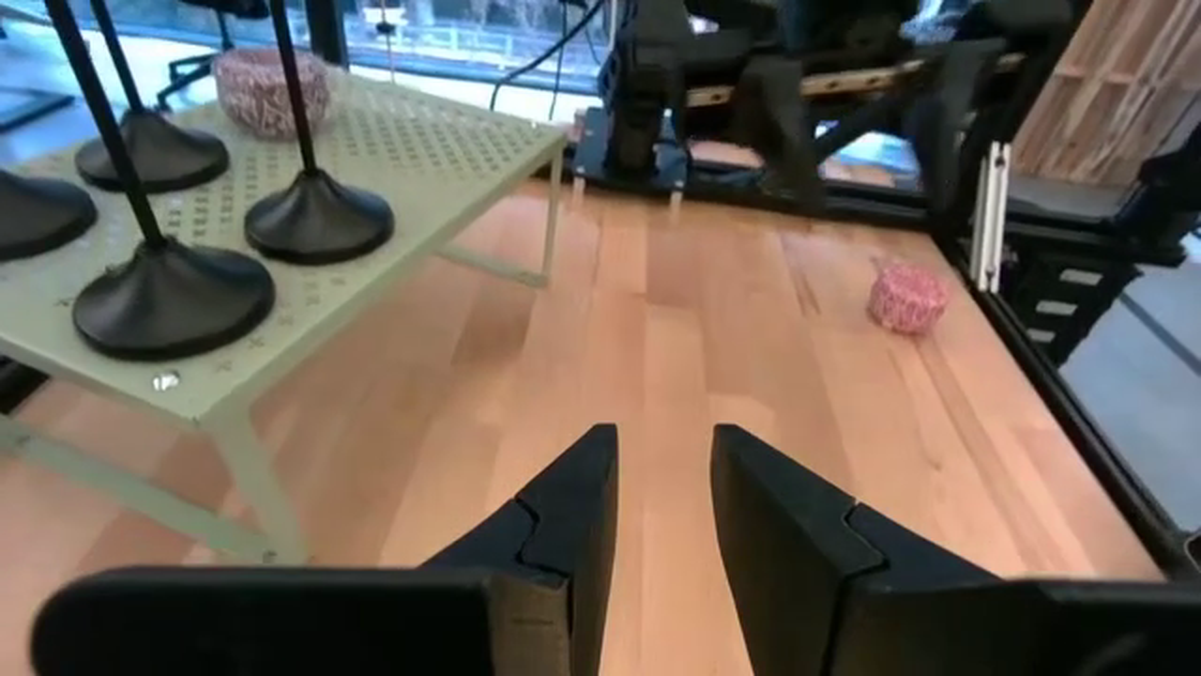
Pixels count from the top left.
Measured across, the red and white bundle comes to 59 millimeters.
